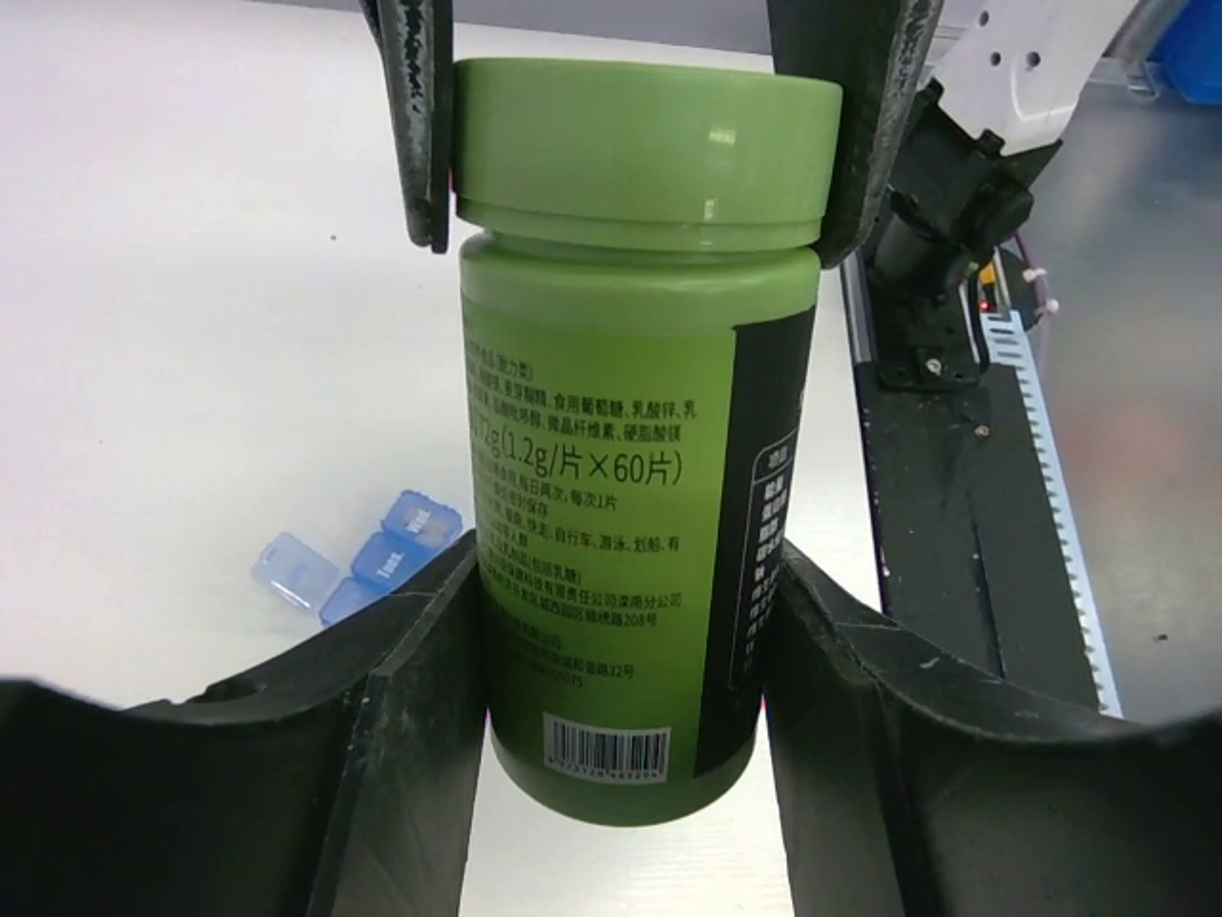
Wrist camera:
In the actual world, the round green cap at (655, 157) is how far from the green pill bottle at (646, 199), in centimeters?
0.4 centimeters
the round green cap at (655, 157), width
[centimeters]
1.7 centimeters
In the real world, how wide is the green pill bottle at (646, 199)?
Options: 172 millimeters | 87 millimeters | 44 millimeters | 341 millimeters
44 millimeters
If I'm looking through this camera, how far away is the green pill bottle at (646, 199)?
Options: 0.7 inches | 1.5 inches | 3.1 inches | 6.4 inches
3.1 inches
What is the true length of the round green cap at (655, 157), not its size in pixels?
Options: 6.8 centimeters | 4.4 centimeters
4.4 centimeters
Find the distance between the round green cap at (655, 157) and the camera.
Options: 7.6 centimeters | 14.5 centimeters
7.6 centimeters
